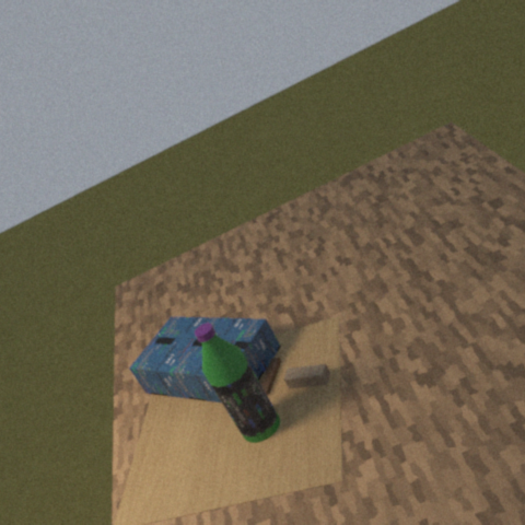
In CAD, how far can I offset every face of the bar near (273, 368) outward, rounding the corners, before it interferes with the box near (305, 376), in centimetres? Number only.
3.6
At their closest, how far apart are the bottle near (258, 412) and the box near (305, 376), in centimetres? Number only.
5.3
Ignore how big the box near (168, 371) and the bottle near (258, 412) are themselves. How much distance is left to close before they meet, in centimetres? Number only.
4.0
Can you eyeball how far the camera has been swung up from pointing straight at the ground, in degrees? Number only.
62
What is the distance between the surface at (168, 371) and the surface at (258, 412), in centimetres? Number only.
24.2
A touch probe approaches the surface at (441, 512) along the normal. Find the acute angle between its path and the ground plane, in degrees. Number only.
90
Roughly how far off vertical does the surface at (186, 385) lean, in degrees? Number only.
0
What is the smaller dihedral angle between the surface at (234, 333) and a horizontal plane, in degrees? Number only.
0
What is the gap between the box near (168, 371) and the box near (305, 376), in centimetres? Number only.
6.7
